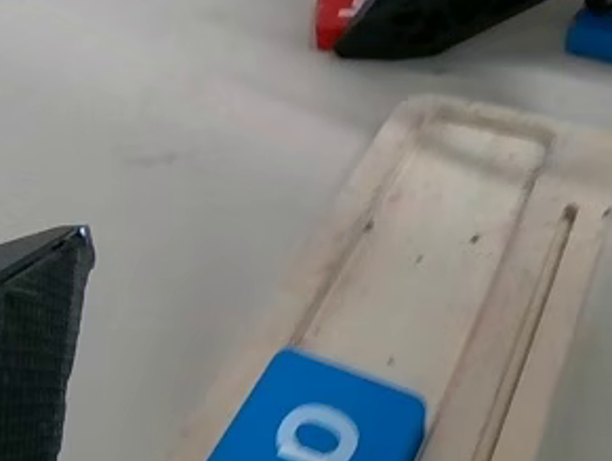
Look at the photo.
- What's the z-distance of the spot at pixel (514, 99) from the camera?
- 9.2 in.
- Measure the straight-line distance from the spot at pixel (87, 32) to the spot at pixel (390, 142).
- 4.6 in.
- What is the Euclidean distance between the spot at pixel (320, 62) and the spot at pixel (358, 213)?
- 2.8 in.
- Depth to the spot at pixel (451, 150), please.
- 8.5 in.
